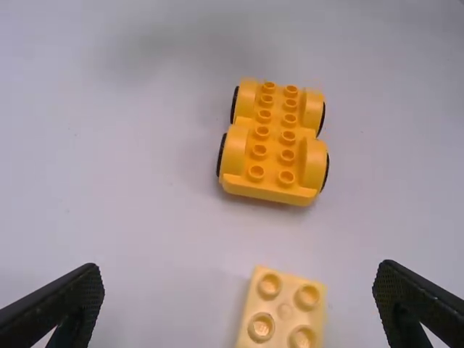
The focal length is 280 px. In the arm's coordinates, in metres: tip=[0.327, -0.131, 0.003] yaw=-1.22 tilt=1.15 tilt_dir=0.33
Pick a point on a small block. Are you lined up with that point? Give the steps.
Small block: at (283, 311)
Where the gripper would land, going straight down: (236, 314)
Gap right in the picture ≈ 0.019 m
Gap up in the picture ≈ -0.004 m
Picture right, in the arm's axes = (cos(yaw), sin(yaw)) = (cos(-1.22), sin(-1.22)) = (0.344, -0.939)
Picture up, in the arm's axes = (-sin(yaw), cos(yaw)) = (0.939, 0.344)
Move = gap right * picture right + gap up * picture up = 0.019 * (0.344, -0.939) + (-0.004) * (0.939, 0.344) = (0.003, -0.019) m
Target = tip + move = (0.327, -0.131) + (0.003, -0.019) = (0.330, -0.150) m
Distance to move = sqrt(0.003^2 + (-0.019)^2) = 0.019 m
Lined up (within 0.02 m)? 0.019 < 0.02, so yes
